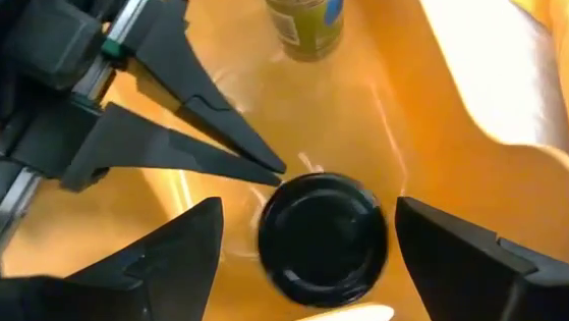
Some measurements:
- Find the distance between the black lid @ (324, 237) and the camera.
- Close to 11.5 centimetres.
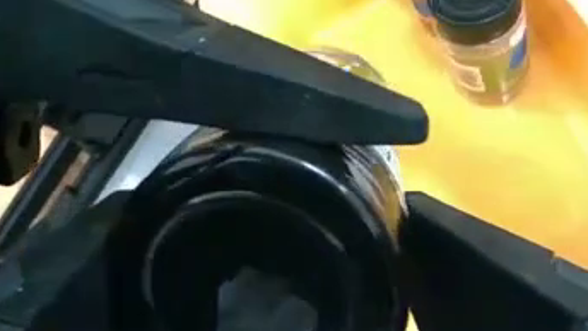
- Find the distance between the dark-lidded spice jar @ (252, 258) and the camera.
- Close to 8.4 centimetres.
